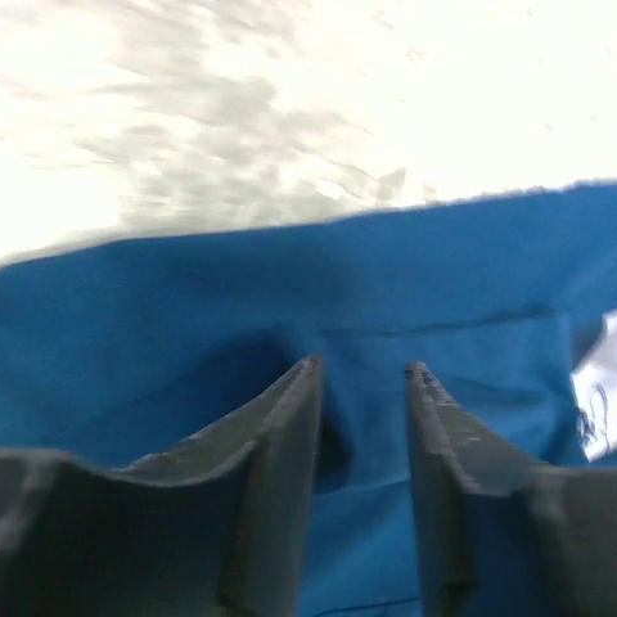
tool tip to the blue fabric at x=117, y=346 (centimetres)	7.6
